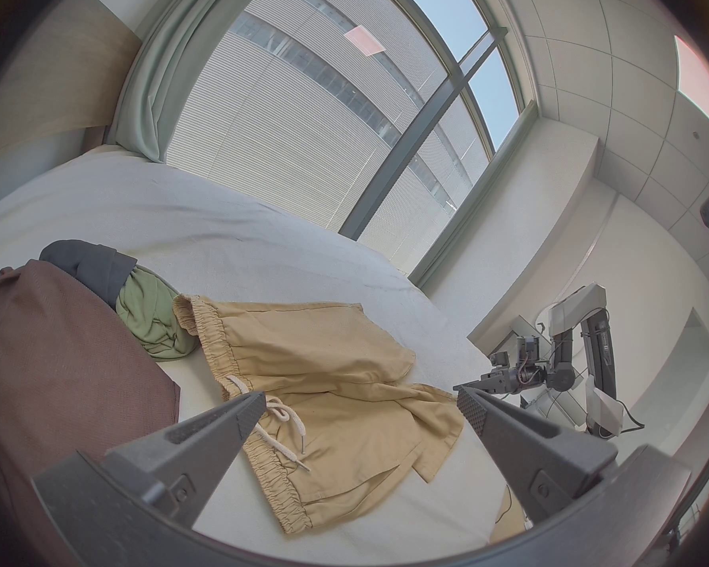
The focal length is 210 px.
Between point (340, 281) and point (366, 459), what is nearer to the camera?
point (366, 459)

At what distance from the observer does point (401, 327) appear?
67.2 centimetres

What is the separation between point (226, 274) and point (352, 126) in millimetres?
1241

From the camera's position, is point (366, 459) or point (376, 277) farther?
point (376, 277)

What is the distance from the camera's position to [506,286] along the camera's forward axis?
5.480 feet

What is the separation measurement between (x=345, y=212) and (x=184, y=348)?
4.770 feet

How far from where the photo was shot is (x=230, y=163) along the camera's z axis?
89.8 centimetres

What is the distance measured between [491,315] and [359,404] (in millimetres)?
2136

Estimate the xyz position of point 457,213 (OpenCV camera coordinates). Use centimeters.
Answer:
(104.4, -72.1, 190.3)

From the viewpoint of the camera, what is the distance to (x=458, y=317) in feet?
6.335

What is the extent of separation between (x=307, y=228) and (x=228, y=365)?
94.8 centimetres

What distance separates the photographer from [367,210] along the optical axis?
1.456 meters

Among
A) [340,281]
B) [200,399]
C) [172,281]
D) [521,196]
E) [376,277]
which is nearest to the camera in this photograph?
[200,399]

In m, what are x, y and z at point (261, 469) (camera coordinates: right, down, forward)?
(-0.092, 0.183, 0.146)

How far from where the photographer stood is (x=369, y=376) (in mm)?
307

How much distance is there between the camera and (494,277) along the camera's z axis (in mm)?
1752

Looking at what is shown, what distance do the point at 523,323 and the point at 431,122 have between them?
6.819 ft

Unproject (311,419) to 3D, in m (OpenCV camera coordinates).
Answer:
(-0.055, 0.173, 0.228)

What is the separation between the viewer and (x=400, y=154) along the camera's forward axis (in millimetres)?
1302

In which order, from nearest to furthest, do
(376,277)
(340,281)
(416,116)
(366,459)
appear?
(366,459), (340,281), (376,277), (416,116)

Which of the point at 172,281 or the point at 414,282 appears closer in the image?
the point at 172,281

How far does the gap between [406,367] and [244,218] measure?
709 millimetres

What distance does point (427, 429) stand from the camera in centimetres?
32.0
